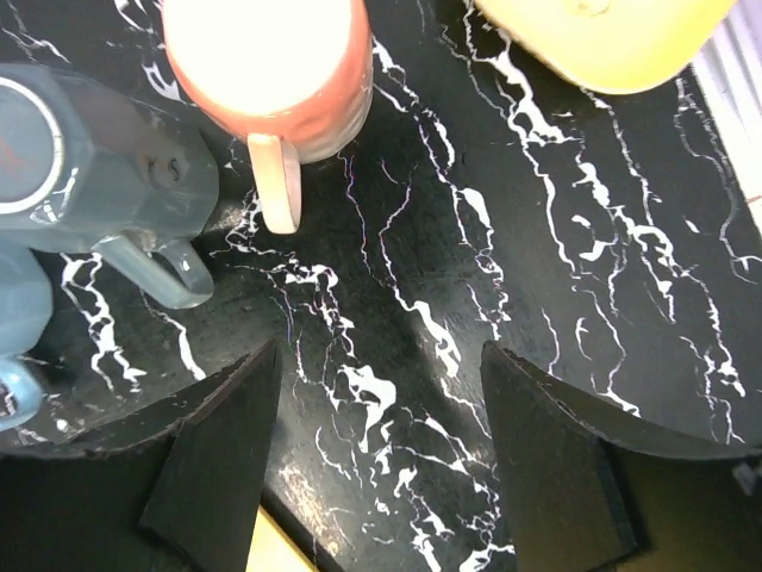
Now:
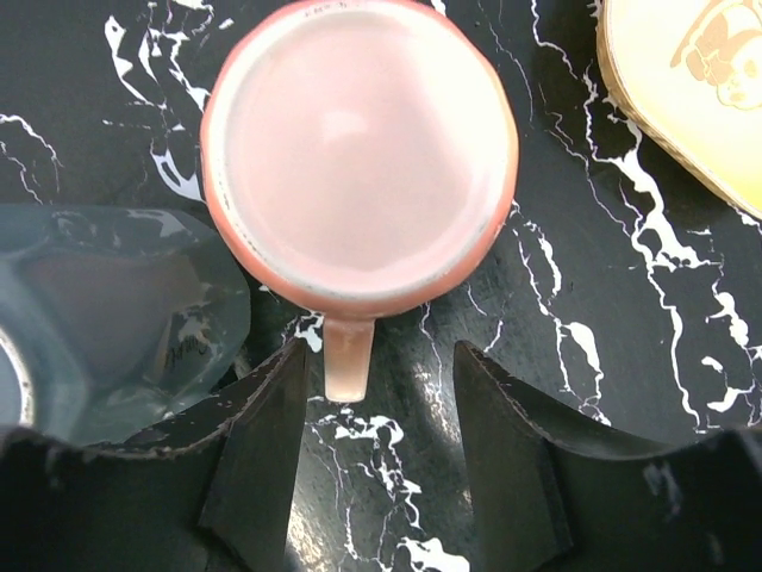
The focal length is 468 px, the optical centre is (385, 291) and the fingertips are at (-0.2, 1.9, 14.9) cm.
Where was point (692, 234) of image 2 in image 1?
[556, 116]
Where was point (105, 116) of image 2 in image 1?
[108, 39]
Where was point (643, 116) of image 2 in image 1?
[491, 14]
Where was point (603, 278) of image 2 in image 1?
[487, 152]
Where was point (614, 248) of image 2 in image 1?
[495, 128]
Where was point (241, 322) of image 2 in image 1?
[210, 188]
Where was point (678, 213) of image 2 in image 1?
[544, 100]
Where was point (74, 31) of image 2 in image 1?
out of view
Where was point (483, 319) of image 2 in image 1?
[396, 187]
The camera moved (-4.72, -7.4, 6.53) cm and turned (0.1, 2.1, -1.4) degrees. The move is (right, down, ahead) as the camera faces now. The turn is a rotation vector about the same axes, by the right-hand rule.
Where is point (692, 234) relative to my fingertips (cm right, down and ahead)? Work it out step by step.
Same point in image 1: (556, 116)
Lens distortion: small
Without the rotation = (556, 116) rotated by (-0.1, -2.1, 1.4) degrees = (541, 123)
Shift in x = 541 − 692 = -151 px
Pixels from centre = 541 − 385 = 156 px
Depth = (focal length × move right − pixels from centre × move ahead) / shift = (468 × (-4.72) − 156 × 6.53) / (-151) = (-2208.96 − 1018.68) / (-151) = -3227.64 / (-151) = 21.4 cm
Right of the camera ≈ 14.2 cm
Down from the camera ≈ -2.6 cm
From the fingertips = (right, down, depth) − fingertips = (14.2, -2.6, 21.4) − (-0.2, 1.9, 14.9) = (14.4, -4.5, 6.5) cm
Between the fingers? no
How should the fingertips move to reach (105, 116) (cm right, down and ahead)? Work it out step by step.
Same point in image 1: (108, 39)
Lens distortion: small
Without the rotation = (108, 39) rotated by (-0.1, -2.1, 1.4) degrees = (91, 27)
Shift in y = 27 − 116 = -89 px
Pixels from centre = 27 − 291 = -264 px
Depth = (focal length × move down − pixels from centre × move ahead) / shift = (468 × (-7.4) − (-264) × 6.53) / (-89) = (-3463.2 − (-1723.92)) / (-89) = -1739.28 / (-89) = 19.5 cm
Right of the camera ≈ -11.8 cm
Down from the camera ≈ -7.4 cm
From the fingertips = (right, down, depth) − fingertips = (-11.8, -7.4, 19.5) − (-0.2, 1.9, 14.9) = (-11.6, -9.3, 4.6) cm
Between the fingers? no
